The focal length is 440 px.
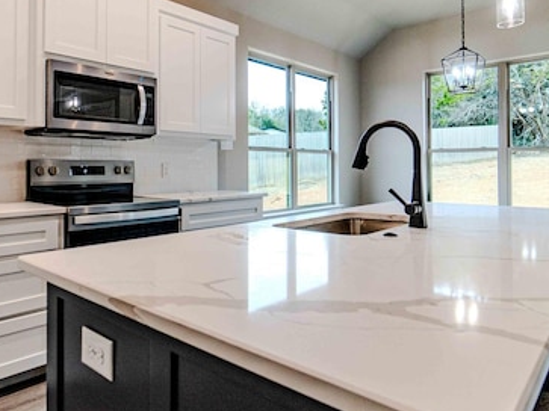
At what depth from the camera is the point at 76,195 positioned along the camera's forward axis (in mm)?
2666

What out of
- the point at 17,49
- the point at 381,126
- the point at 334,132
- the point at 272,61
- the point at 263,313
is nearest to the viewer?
the point at 263,313

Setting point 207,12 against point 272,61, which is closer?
point 207,12

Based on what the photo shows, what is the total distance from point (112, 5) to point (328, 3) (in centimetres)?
264

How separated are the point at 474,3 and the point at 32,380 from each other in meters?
5.18

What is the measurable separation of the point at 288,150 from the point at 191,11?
2.07 m

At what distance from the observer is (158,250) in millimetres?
1213

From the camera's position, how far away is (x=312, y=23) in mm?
4666

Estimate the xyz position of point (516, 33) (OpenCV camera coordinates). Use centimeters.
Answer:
(259, -187, 472)

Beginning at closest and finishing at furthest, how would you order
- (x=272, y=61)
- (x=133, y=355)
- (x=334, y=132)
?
(x=133, y=355), (x=272, y=61), (x=334, y=132)

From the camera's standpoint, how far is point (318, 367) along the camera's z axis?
549mm

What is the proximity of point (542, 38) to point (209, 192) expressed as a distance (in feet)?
12.6

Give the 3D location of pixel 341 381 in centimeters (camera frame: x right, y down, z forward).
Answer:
(7, 20, 52)

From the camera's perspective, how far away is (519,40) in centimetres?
471

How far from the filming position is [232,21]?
3977 millimetres

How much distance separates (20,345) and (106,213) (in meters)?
0.75

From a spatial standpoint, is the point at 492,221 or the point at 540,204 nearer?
the point at 492,221

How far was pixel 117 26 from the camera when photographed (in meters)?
2.59

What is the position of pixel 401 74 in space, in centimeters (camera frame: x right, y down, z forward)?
(159, -167, 551)

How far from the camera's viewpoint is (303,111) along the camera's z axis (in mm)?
5094

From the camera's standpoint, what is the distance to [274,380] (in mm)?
605

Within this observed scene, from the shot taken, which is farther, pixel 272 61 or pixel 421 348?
pixel 272 61

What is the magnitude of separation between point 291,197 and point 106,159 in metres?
2.40
